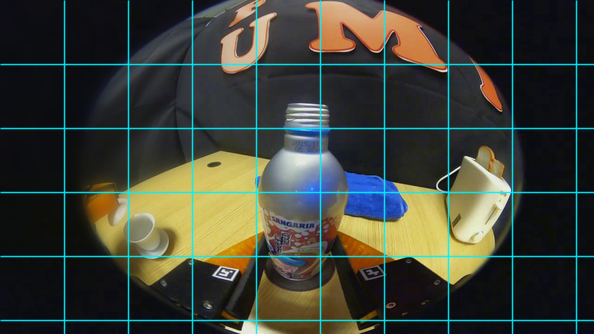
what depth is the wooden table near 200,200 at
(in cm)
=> 25.5 cm
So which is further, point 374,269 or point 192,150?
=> point 192,150
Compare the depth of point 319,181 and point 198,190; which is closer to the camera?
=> point 319,181
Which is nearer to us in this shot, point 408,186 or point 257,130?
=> point 408,186
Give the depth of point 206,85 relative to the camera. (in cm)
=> 40.0 cm
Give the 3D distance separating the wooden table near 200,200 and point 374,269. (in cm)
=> 31.6 cm
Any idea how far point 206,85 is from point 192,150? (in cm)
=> 31.7 cm
